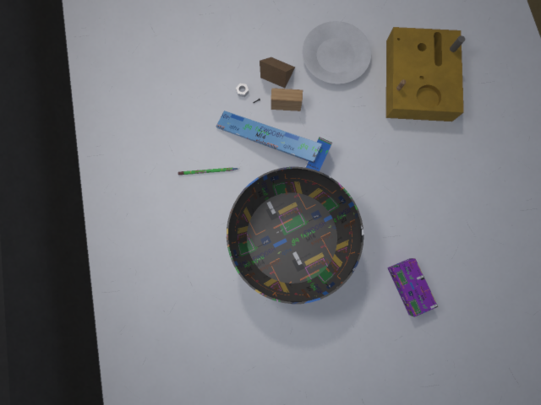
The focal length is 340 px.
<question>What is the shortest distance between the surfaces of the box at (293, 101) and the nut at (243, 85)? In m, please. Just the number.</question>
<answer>0.055</answer>
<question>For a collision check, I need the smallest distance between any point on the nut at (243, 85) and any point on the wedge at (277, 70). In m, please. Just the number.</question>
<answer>0.040</answer>
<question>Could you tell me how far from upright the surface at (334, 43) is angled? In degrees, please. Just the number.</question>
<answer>90</answer>
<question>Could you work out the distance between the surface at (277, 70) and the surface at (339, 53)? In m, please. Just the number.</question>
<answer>0.176</answer>
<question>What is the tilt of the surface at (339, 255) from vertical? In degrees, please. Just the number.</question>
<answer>22</answer>
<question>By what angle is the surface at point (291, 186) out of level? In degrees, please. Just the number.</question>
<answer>69</answer>
